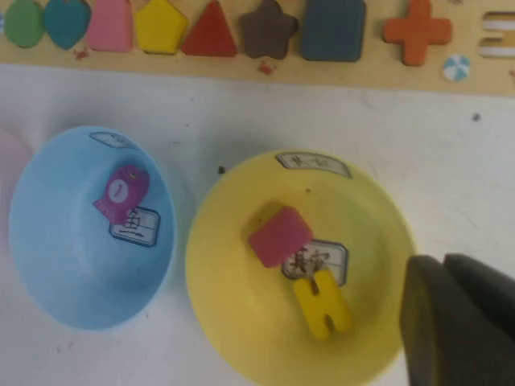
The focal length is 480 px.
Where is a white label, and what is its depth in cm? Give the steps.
Pixel: (299, 160)
Edges: (276, 157), (347, 168)
Apparent span = √((347 - 276)² + (168 - 157)²) = 72 px
Physical span ≈ 3.7 cm
Distance from the camera = focal length × physical span / apparent span = 480 × 3.7 / 72 = 24.7 cm
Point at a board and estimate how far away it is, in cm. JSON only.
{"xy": [380, 68], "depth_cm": 27.2}
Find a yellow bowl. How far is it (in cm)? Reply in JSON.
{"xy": [245, 305], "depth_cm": 28.9}
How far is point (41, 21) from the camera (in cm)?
35.9
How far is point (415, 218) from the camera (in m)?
0.266
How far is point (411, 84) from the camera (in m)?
0.266
